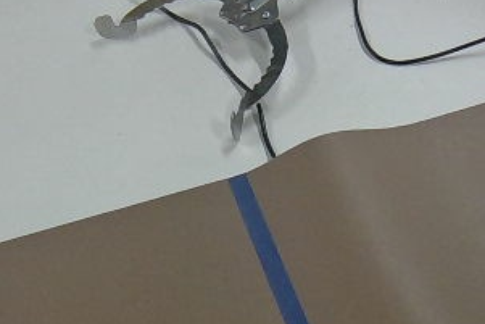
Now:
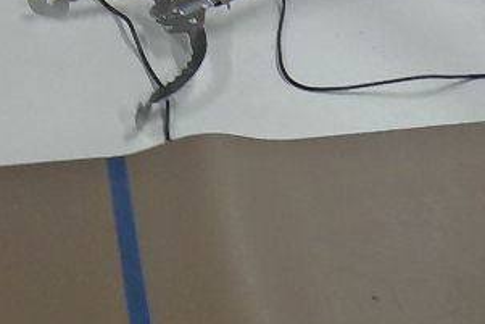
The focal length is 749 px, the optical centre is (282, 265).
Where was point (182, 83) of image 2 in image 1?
[271, 82]
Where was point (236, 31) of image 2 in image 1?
[310, 17]
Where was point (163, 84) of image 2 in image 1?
[250, 88]
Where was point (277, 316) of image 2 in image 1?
[456, 322]
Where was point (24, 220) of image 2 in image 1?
[162, 262]
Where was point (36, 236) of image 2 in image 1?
[178, 278]
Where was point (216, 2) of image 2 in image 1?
out of view
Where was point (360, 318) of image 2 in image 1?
out of view
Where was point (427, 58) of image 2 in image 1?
out of view
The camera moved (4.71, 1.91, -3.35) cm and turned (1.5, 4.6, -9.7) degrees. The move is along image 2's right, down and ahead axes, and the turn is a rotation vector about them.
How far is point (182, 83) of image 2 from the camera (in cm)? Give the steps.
Match in image 1: (271, 82)
Lens distortion: small
Corrected for the turn = (271, 82) rotated by (-1.5, -4.6, 9.7) degrees = (241, 98)
Parallax in x = 241 - 182 = 59 px
Pixels from centre = 241 - 282 = -41 px
Depth = (focal length * move right - pixels from centre * move ahead) / parallax = (749 * 4.71 - (-41) * (-3.35)) / 59 = (3527.79 - 137.35) / 59 = 3390.44 / 59 = 57.5 cm
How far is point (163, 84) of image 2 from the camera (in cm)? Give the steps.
Match in image 1: (250, 88)
Lens distortion: small
Corrected for the turn = (250, 88) rotated by (-1.5, -4.6, 9.7) degrees = (219, 100)
Parallax in x = 219 - 163 = 56 px
Pixels from centre = 219 - 282 = -63 px
Depth = (focal length * move right - pixels from centre * move ahead) / parallax = (749 * 4.71 - (-63) * (-3.35)) / 56 = (3527.79 - 211.05) / 56 = 3316.74 / 56 = 59.2 cm
